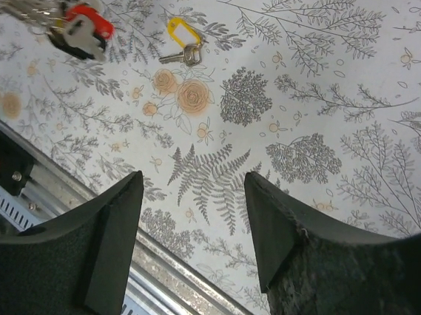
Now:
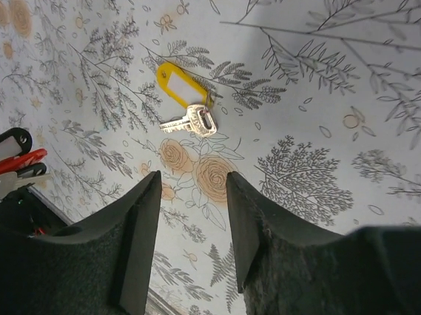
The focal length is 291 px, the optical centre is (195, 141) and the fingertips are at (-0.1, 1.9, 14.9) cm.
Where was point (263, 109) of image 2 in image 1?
[231, 51]
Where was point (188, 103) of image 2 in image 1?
[185, 44]
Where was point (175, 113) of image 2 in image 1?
[174, 51]
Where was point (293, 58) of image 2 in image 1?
[252, 24]
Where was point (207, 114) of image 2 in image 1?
[197, 51]
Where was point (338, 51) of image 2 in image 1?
[274, 23]
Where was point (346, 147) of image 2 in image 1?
[272, 73]
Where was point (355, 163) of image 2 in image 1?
[275, 82]
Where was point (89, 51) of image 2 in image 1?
[115, 4]
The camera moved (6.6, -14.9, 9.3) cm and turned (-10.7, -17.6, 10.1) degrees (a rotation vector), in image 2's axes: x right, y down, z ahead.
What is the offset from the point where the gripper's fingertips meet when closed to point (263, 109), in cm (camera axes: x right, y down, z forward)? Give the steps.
In image 1: (231, 51)
Lens distortion: small
Corrected for the turn = (231, 51) rotated by (10.7, 17.6, -10.1) degrees = (310, -39)
Disparity in y = -39 - 109 = -148 px
Pixels from centre = -39 - 141 = -180 px
Depth = (focal length × move down - pixels from centre × move ahead) / disparity = (291 × (-14.9) - (-180) × 9.3) / (-148) = (-4335.9 - (-1674)) / (-148) = -2661.9 / (-148) = 18.0 cm
Right of the camera = (x - centre x) × depth / focal length = (263 - 195) × 18.0 / 291 = 4.2 cm
Down from the camera = (y - centre y) × depth / focal length = (109 - 141) × 18.0 / 291 = -2.0 cm
From the fingertips = (right, down, depth) - fingertips = (4.2, -2.0, 18.0) - (-0.1, 1.9, 14.9) = (4.3, -3.9, 3.1) cm
Between the fingers? no
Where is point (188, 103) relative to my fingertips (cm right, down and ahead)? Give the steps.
In image 1: (185, 44)
Lens distortion: small
Corrected for the turn = (185, 44) rotated by (10.7, 17.6, -10.1) degrees = (255, -30)
Disparity in y = -30 - 103 = -133 px
Pixels from centre = -30 - 141 = -171 px
Depth = (focal length × move down - pixels from centre × move ahead) / disparity = (291 × (-14.9) - (-171) × 9.3) / (-133) = (-4335.9 - (-1590.3)) / (-133) = -2745.6 / (-133) = 20.6 cm
Right of the camera = (x - centre x) × depth / focal length = (188 - 195) × 20.6 / 291 = -0.5 cm
Down from the camera = (y - centre y) × depth / focal length = (103 - 141) × 20.6 / 291 = -2.7 cm
From the fingertips = (right, down, depth) - fingertips = (-0.5, -2.7, 20.6) - (-0.1, 1.9, 14.9) = (-0.4, -4.6, 5.7) cm
Between the fingers? no
